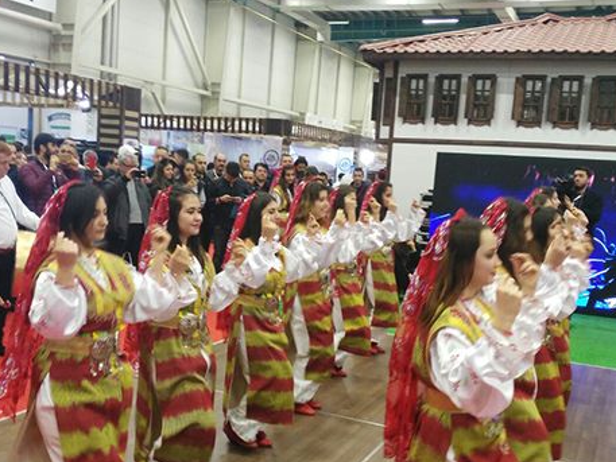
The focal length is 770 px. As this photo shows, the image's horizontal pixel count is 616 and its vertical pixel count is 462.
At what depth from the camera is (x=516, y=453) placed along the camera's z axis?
119 inches

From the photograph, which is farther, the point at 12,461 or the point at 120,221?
the point at 120,221

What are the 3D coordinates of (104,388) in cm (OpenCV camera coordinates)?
(-73, 57, 274)

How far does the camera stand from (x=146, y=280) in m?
2.90

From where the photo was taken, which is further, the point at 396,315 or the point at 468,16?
the point at 468,16

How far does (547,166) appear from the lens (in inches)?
391

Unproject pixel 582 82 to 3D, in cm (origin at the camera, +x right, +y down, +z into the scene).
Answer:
(351, -189, 992)

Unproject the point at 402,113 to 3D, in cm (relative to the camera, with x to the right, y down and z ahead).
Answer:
(131, -162, 1073)

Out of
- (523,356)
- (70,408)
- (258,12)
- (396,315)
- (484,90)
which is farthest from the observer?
(258,12)

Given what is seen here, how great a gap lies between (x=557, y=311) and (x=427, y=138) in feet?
23.8

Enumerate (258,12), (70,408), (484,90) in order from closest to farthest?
1. (70,408)
2. (484,90)
3. (258,12)

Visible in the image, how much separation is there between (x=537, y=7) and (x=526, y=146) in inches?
272

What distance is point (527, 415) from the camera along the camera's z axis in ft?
9.81

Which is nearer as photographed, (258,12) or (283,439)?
(283,439)

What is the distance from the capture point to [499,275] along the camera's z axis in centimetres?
277

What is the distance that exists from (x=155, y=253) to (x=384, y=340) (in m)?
4.48

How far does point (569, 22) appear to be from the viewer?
11420 millimetres

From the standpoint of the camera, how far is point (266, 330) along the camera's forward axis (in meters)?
4.05

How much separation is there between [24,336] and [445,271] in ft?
5.08

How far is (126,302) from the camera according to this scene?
2844 millimetres

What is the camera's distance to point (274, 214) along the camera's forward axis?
387 centimetres

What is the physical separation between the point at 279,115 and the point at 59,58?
8.05 m

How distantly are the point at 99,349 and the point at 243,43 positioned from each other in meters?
15.6
